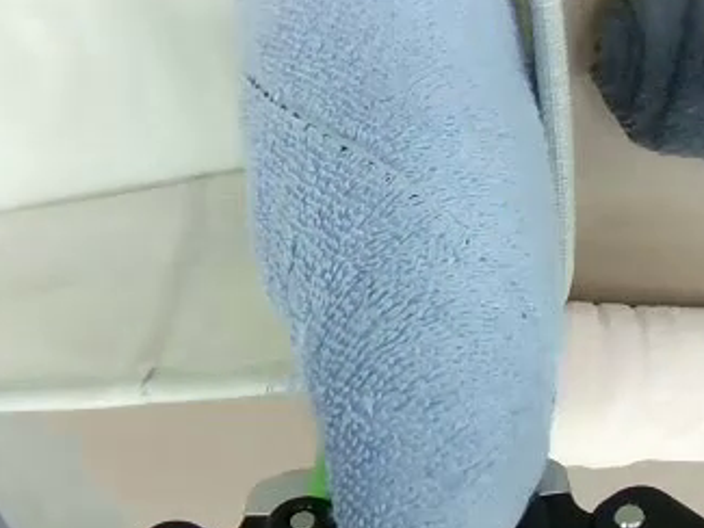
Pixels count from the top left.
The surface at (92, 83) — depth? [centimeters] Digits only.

33.0

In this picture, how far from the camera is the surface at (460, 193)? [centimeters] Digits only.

11.0

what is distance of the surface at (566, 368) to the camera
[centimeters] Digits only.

35.5

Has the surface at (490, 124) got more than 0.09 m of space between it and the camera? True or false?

True.

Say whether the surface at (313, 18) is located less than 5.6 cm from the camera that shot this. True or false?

False.

